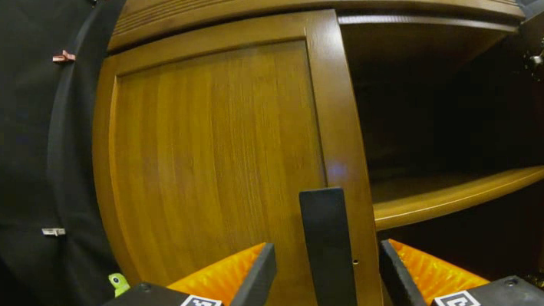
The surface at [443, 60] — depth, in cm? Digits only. 29.2
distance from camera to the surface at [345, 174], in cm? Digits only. 17.9
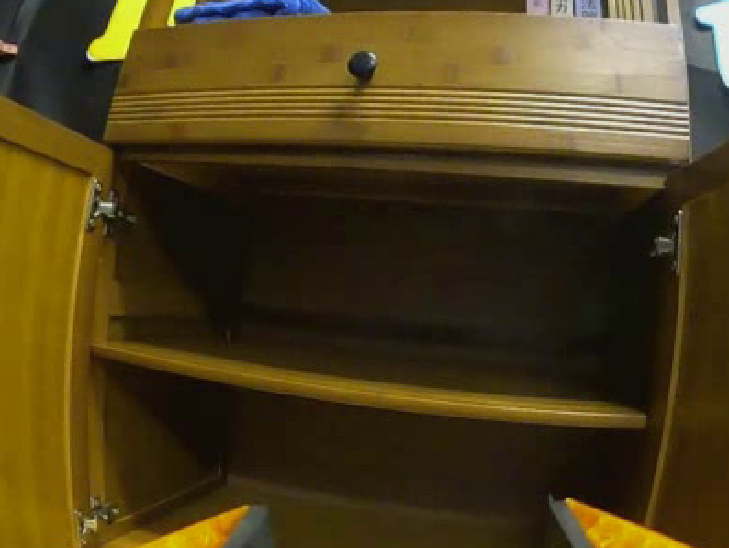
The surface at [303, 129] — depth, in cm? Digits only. 49.8
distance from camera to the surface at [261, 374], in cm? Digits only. 52.3
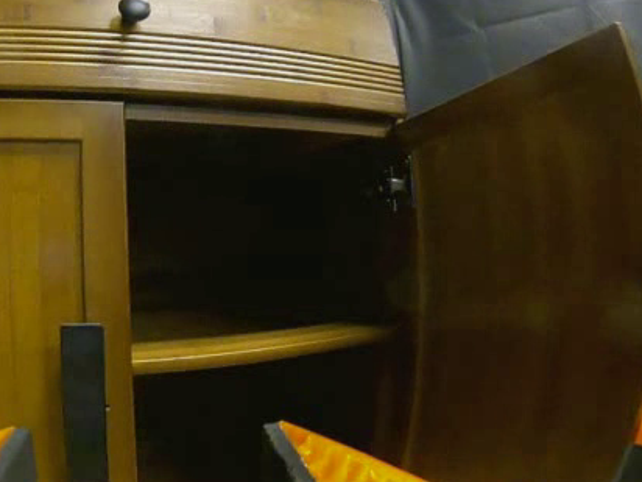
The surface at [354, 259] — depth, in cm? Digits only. 55.4
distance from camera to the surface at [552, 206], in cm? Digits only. 34.1
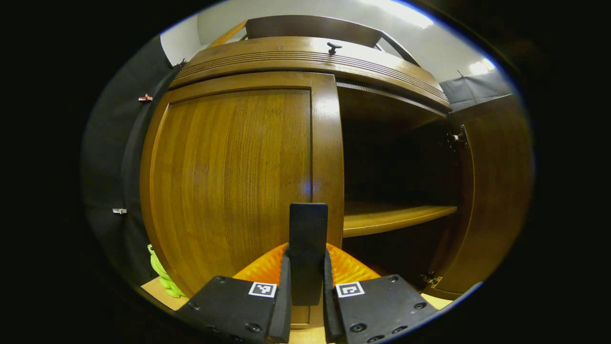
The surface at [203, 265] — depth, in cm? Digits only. 13.0
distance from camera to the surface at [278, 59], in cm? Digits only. 15.5
